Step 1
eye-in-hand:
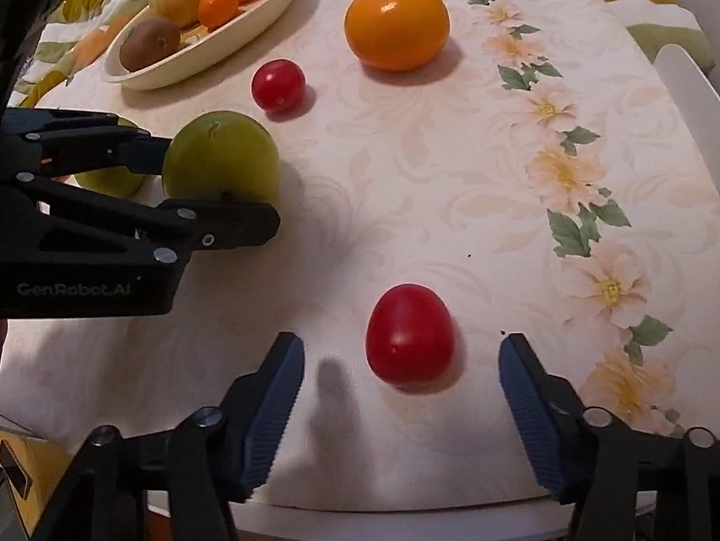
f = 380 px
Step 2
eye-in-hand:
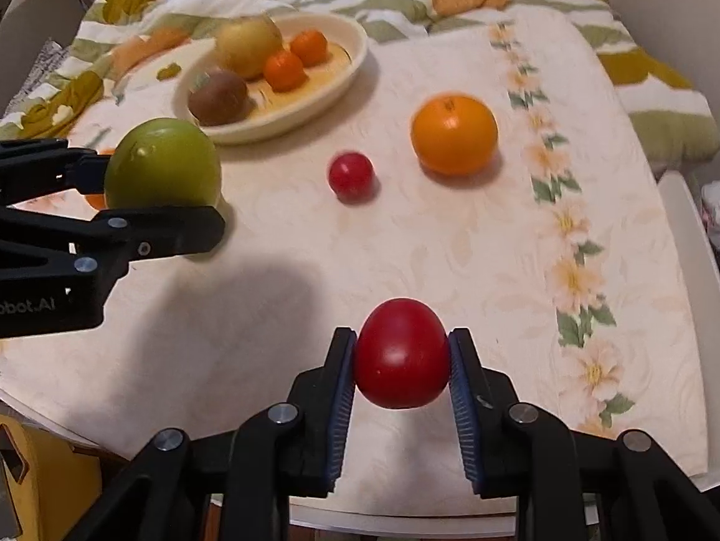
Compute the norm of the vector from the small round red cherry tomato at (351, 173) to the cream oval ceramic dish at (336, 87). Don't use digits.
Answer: Eighty-five millimetres.
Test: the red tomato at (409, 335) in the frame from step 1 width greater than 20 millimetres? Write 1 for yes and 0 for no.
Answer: 1
